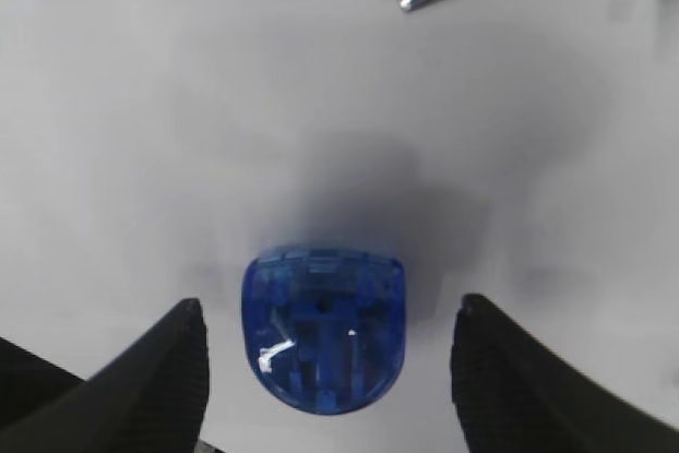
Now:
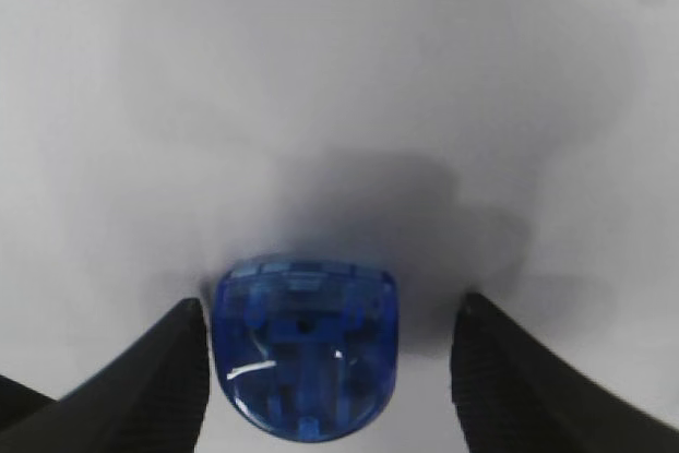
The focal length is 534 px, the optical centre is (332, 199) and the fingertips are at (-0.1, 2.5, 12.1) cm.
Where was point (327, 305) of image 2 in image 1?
[342, 286]
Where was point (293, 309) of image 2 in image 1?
[313, 290]
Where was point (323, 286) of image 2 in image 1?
[339, 269]
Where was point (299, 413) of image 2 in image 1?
[318, 387]
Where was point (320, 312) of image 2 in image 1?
[336, 293]
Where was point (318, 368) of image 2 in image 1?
[334, 345]
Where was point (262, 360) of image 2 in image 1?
[285, 338]
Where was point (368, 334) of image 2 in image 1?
[379, 313]
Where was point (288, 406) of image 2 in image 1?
[308, 381]
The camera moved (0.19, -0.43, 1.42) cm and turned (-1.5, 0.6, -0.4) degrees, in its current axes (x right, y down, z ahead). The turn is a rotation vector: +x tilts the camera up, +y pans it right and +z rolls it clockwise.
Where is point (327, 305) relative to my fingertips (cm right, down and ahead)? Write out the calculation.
In image 1: (342, 286)
Lens distortion: small
With the camera's turn undone = (342, 286) rotated by (1.5, -0.6, 0.4) degrees = (336, 272)
Disparity in y = 272 - 305 = -33 px
Pixels from centre = 272 - 199 = 73 px
Depth = (focal length × move down - pixels from centre × move ahead) / disparity = (534 × (-0.43) - 73 × 1.42) / (-33) = (-229.62 - 103.66) / (-33) = -333.28 / (-33) = 10.1 cm
Right of the camera = (x - centre x) × depth / focal length = (327 - 332) × 10.1 / 534 = -0.1 cm
Down from the camera = (y - centre y) × depth / focal length = (305 - 199) × 10.1 / 534 = 2.0 cm
From the fingertips = (right, down, depth) - fingertips = (-0.1, 2.0, 10.1) - (-0.1, 2.5, 12.1) = (0.0, -0.5, -2.0) cm
Between the fingers? maybe
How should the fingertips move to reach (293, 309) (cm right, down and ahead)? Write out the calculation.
In image 1: (313, 290)
Lens distortion: small
With the camera's turn undone = (313, 290) rotated by (1.5, -0.6, 0.4) degrees = (307, 276)
Disparity in y = 276 - 309 = -33 px
Pixels from centre = 276 - 199 = 77 px
Depth = (focal length × move down - pixels from centre × move ahead) / disparity = (534 × (-0.43) - 77 × 1.42) / (-33) = (-229.62 - 109.34) / (-33) = -338.96 / (-33) = 10.3 cm
Right of the camera = (x - centre x) × depth / focal length = (293 - 332) × 10.3 / 534 = -0.8 cm
Down from the camera = (y - centre y) × depth / focal length = (309 - 199) × 10.3 / 534 = 2.1 cm
From the fingertips = (right, down, depth) - fingertips = (-0.8, 2.1, 10.3) - (-0.1, 2.5, 12.1) = (-0.7, -0.4, -1.8) cm
Between the fingers? maybe
